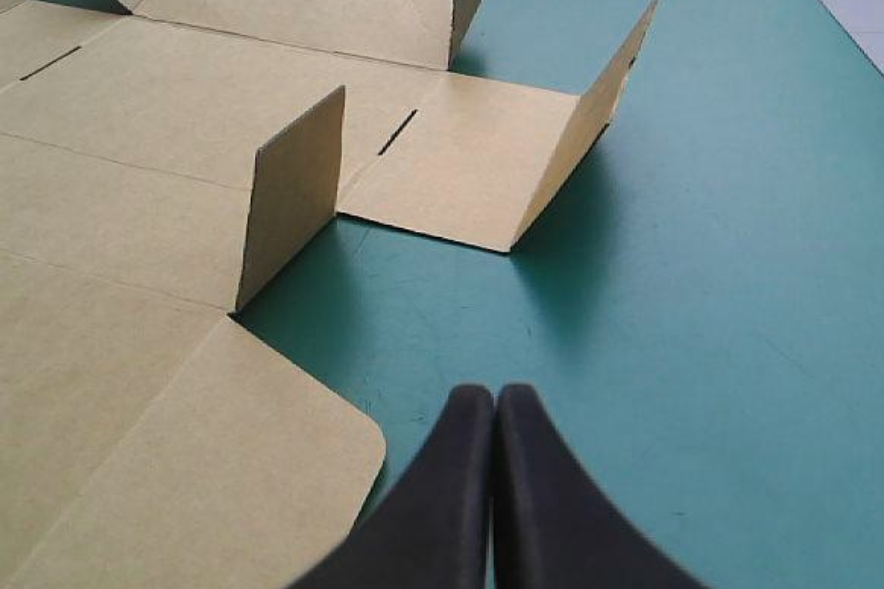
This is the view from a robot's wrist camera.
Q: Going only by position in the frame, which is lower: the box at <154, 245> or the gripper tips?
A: the gripper tips
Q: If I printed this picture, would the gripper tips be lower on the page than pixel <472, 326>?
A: yes
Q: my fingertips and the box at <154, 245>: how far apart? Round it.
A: 0.33 m
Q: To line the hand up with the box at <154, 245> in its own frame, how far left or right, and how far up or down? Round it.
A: left 0.18 m, then down 0.07 m
